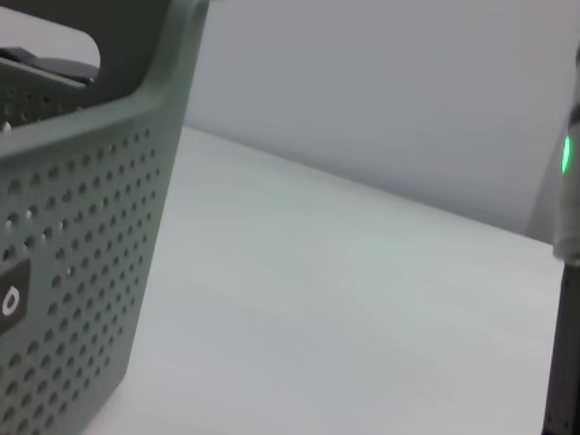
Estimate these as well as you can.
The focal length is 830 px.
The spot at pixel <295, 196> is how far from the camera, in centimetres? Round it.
78
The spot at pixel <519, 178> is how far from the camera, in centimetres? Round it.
85
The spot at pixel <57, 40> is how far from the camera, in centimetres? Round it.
69
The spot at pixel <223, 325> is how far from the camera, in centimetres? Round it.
49
